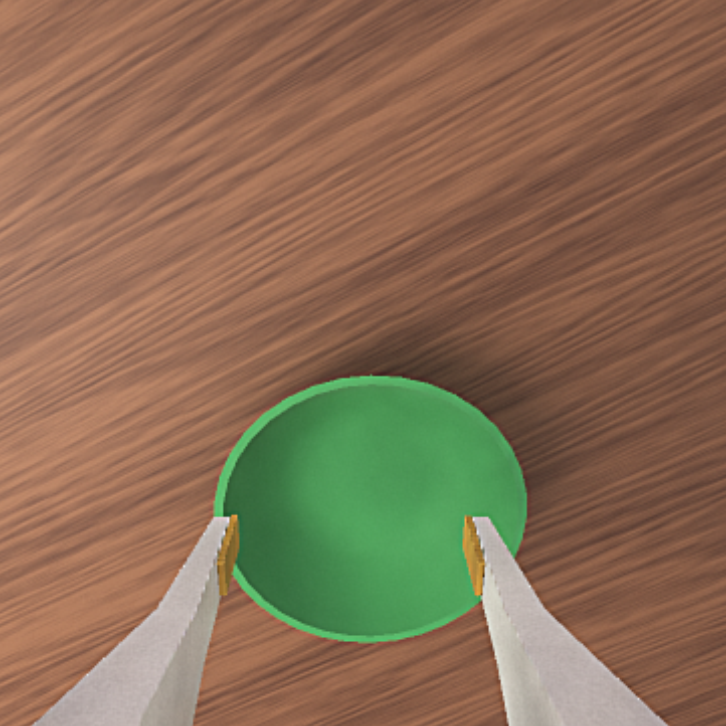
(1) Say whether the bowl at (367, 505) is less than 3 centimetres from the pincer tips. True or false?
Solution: False.
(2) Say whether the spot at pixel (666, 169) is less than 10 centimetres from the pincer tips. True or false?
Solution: False.
